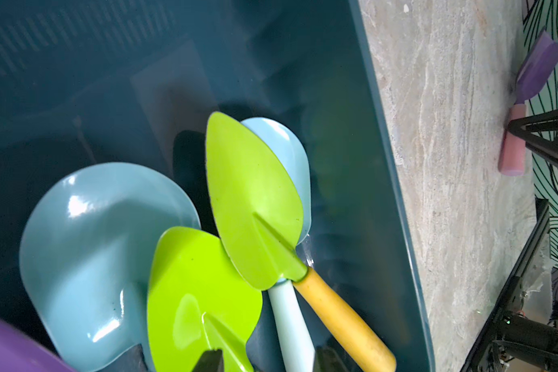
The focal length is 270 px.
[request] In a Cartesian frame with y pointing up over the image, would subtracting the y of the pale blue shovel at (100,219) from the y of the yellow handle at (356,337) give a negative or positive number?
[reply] Negative
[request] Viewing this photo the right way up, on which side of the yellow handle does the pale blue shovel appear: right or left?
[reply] Left
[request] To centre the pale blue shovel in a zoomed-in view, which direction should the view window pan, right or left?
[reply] Left
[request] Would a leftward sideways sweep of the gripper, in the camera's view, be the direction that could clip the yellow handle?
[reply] No
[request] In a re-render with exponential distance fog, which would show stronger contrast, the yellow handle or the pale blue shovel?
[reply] The pale blue shovel
